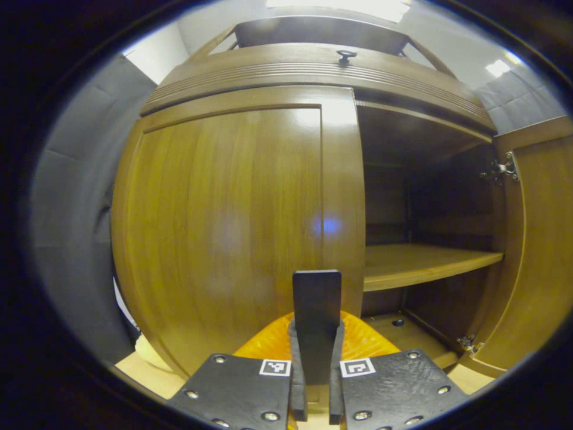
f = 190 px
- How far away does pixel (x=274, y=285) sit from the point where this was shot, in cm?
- Approximately 14.8 centimetres.
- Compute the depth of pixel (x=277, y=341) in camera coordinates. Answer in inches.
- Approximately 3.7 inches.
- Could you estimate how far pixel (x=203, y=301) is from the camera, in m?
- Approximately 0.154 metres.
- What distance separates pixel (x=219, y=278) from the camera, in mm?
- Approximately 154 millimetres.
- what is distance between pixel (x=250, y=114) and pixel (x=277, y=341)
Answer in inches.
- Approximately 8.5 inches.
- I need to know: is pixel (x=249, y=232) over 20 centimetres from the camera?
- No.
